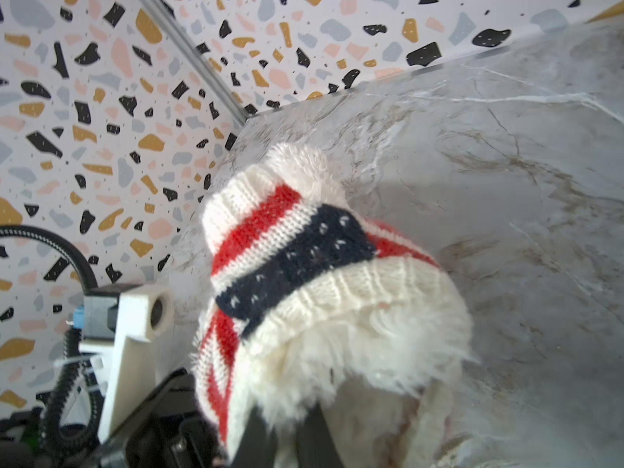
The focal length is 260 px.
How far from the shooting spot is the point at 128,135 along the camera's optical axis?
1.947 ft

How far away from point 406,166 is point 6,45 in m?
0.75

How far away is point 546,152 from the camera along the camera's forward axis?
1.074ft

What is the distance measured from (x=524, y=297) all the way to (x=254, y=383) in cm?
29.4

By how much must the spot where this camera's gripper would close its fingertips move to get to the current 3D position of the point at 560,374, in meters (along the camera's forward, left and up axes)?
(0.143, -0.211, -0.057)

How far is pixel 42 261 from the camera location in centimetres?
49.3

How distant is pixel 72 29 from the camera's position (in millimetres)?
497

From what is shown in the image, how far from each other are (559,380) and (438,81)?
0.42 metres

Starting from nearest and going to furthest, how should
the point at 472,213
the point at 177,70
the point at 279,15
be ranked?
1. the point at 472,213
2. the point at 279,15
3. the point at 177,70

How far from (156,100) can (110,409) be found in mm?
698

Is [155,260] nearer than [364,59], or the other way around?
[364,59]

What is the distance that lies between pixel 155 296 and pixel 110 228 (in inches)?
22.10

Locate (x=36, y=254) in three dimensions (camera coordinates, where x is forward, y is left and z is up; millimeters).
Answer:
(484, 568, -40)

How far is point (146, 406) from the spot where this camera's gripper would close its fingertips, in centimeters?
13.5

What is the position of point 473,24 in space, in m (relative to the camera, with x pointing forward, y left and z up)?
(0.451, -0.257, 0.317)

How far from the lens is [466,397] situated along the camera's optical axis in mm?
255

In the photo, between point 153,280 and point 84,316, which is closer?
point 84,316

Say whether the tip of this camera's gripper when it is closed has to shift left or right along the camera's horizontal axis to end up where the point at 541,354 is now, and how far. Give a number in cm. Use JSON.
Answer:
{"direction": "right", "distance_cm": 20.5}

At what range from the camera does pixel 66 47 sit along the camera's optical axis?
19.41 inches

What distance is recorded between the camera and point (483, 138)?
374 millimetres

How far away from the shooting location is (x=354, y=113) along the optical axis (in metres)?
0.54

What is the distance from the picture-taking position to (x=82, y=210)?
0.54 meters

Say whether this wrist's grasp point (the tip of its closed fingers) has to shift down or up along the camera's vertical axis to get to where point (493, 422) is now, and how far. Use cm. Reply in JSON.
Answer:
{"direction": "down", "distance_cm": 9.9}

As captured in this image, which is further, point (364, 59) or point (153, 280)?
point (153, 280)

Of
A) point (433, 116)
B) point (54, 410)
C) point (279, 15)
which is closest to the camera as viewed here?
point (54, 410)

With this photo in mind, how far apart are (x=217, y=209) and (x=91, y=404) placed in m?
0.18

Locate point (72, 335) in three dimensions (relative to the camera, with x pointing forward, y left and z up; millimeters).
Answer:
(168, 168, -67)
